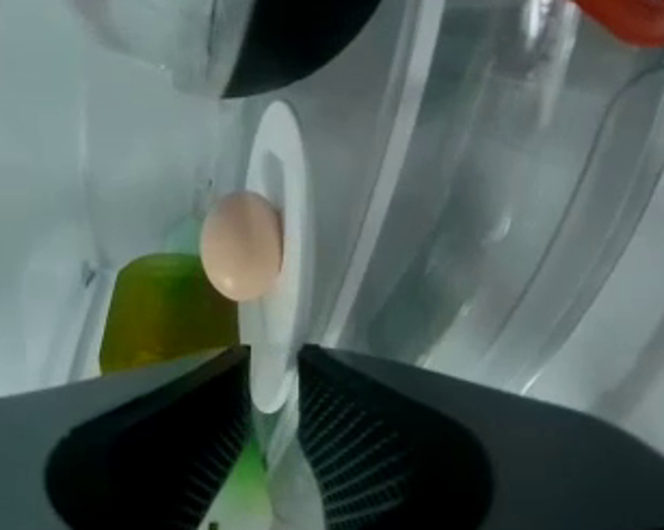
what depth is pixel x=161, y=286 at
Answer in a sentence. Pixel x=161, y=286 has a depth from the camera of 247 millimetres.
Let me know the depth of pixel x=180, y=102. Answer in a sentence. Pixel x=180, y=102 is at a depth of 280 millimetres.
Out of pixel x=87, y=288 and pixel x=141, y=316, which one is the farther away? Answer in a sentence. Seen from the camera, of pixel x=87, y=288 and pixel x=141, y=316 the further one is pixel x=87, y=288.
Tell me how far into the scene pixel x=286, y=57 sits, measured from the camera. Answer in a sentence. Seen from the camera, pixel x=286, y=57 lies at a depth of 70 millimetres.
